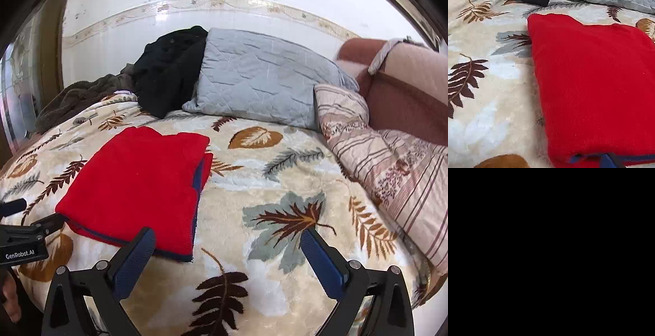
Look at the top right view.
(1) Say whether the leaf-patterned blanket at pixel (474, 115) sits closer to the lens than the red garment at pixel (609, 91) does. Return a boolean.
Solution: False
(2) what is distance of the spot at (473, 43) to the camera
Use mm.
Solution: 305 millimetres.
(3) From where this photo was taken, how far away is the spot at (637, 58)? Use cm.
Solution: 20.9 centimetres.
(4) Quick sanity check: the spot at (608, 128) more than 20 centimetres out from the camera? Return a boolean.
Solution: False
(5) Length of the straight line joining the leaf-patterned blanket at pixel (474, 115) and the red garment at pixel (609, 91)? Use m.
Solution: 0.147 metres.
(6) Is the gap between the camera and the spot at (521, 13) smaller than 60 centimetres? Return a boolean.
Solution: True
